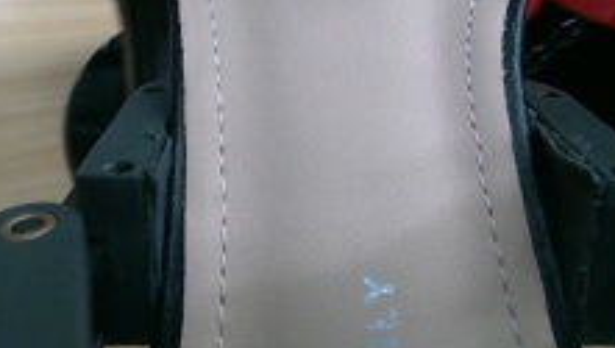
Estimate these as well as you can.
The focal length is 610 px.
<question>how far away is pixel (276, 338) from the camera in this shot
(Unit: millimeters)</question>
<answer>83mm</answer>
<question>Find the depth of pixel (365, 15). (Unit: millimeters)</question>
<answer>98mm</answer>
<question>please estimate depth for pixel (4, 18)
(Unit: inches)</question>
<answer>19.0in</answer>
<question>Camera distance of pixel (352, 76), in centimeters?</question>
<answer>9.5cm</answer>
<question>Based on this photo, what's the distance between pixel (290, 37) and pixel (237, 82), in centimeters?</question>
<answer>1.2cm</answer>
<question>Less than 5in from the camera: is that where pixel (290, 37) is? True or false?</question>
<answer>True</answer>
